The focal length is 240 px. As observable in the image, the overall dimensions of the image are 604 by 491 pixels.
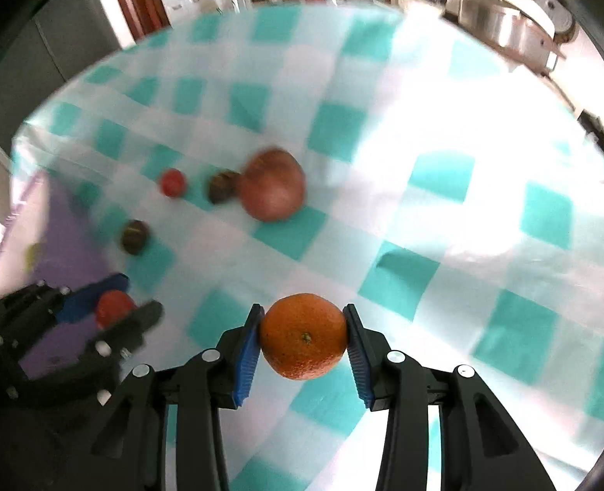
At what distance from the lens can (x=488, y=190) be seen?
155mm

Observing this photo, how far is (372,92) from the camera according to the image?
0.595 feet

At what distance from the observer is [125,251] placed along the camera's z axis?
21.2cm

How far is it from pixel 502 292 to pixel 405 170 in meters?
0.132

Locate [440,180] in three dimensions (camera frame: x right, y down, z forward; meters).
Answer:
(0.121, -0.057, 0.178)

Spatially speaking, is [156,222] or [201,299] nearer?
[201,299]

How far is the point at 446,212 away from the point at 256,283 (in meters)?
0.174

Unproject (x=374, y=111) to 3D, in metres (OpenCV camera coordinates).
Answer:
(0.066, -0.124, 0.188)

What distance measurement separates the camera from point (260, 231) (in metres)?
0.221

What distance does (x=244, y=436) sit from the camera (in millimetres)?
144

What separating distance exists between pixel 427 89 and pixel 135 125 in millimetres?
378

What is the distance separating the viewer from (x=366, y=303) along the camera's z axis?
0.185 meters

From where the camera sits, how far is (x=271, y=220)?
206mm

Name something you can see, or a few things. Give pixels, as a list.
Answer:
- metal pot (511,30)

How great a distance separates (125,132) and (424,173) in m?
0.393

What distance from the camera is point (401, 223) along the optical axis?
0.195 meters

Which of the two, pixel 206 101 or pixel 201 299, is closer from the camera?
pixel 201 299

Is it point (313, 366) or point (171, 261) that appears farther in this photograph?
point (171, 261)
